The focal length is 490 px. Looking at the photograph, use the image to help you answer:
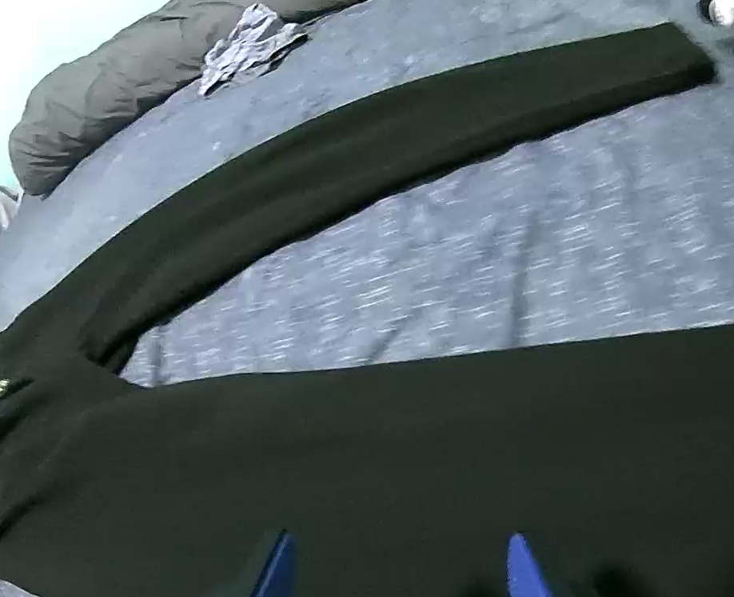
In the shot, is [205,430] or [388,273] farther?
[388,273]

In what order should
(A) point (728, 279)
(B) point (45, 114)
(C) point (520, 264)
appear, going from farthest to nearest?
(B) point (45, 114)
(C) point (520, 264)
(A) point (728, 279)

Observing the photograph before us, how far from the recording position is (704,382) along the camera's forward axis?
170 millimetres

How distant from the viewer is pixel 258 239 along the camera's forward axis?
39.3cm

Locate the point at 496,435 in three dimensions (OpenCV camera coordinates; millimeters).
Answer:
(55, 58, 200)

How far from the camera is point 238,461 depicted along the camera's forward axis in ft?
0.843

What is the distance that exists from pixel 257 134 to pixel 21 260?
681 mm

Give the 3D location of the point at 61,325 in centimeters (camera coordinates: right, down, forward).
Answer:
(-35.5, 1.1, 49.6)

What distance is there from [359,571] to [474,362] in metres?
0.112

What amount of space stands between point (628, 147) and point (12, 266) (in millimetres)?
1131

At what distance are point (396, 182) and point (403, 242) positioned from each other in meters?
0.063

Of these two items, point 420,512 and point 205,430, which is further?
point 205,430

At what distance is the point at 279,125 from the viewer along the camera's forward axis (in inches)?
22.50

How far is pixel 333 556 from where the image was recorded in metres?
0.195

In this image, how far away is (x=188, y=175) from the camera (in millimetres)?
605

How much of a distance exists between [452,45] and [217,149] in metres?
0.321

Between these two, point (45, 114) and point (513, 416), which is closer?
point (513, 416)

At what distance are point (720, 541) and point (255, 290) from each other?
33.7 cm

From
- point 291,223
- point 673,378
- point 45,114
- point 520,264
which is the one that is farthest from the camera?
point 45,114

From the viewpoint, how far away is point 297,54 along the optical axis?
759 mm

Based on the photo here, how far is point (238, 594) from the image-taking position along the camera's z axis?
0.079m

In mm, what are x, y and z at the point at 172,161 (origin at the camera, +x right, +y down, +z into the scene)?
(-286, -216, 677)

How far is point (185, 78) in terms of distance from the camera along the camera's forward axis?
0.923 m
